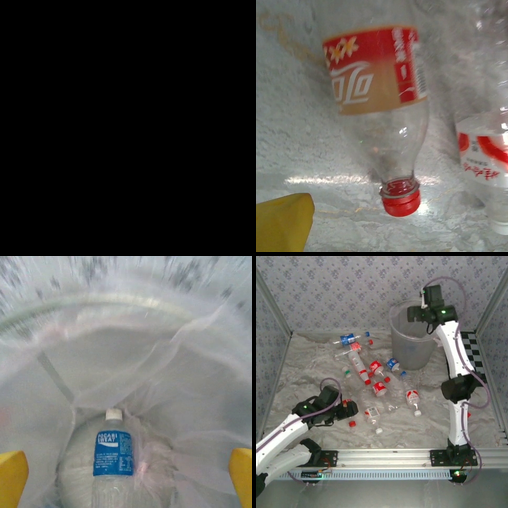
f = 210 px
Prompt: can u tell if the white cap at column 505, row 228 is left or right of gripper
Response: right

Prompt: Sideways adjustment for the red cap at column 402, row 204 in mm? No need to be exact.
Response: left by 9

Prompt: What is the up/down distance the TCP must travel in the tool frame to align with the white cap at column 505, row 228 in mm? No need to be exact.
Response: down by 109

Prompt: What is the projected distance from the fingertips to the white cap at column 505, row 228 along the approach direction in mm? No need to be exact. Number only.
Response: 73

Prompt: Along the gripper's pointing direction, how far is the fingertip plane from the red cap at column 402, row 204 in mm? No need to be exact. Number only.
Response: 42

